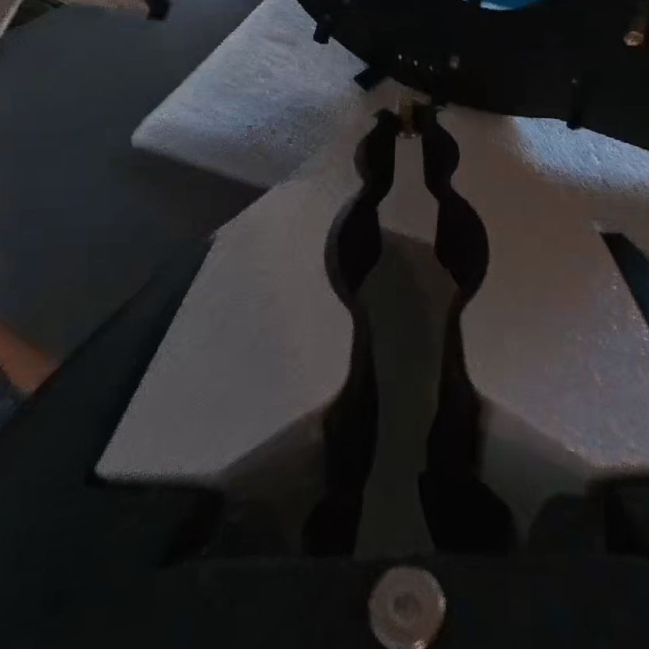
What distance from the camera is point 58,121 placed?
22.5 cm

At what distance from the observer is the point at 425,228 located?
0.208 metres

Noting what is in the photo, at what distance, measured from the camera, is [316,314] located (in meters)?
0.086

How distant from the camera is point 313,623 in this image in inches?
2.25

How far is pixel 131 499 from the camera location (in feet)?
0.235

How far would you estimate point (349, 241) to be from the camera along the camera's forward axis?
10.0 cm

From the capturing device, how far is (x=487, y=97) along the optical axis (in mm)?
234
